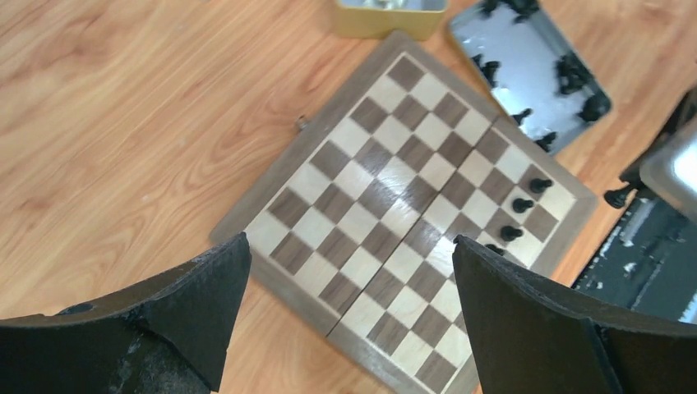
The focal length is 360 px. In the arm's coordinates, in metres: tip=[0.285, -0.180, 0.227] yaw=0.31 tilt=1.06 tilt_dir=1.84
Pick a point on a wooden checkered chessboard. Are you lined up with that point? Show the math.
Wooden checkered chessboard: pixel (405, 170)
Going straight down, the gripper lands at: (334, 252)
Error right in the picture ≈ 0.069 m
Error up in the picture ≈ 0.082 m
Picture right, in the arm's axes = (cos(yaw), sin(yaw)) = (cos(0.31), sin(0.31)) = (0.952, 0.305)
Picture up, in the arm's axes = (-sin(yaw), cos(yaw)) = (-0.305, 0.952)
Move = error right × picture right + error up × picture up = 0.069 × (0.952, 0.305) + 0.082 × (-0.305, 0.952) = (0.041, 0.099) m
New position = tip + move = (0.285, -0.180) + (0.041, 0.099) = (0.326, -0.081) m
Distance to move = √(0.041² + 0.099²) = 0.107 m
Lined up (within 0.02 m)? 0.107 ≥ 0.02, so no
